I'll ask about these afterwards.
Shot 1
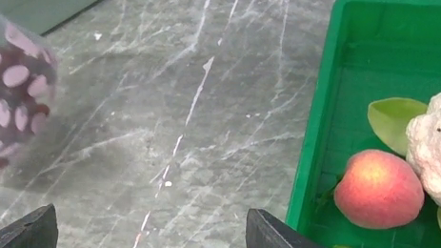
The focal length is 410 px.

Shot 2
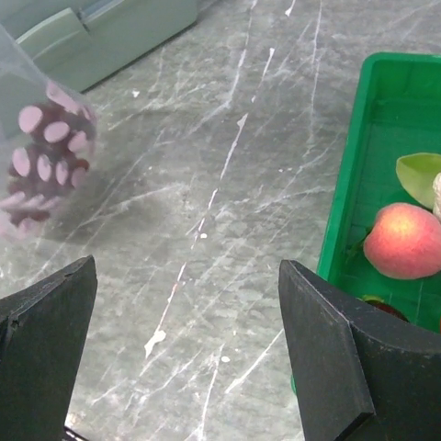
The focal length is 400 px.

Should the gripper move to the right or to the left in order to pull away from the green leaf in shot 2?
left
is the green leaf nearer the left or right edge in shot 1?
right
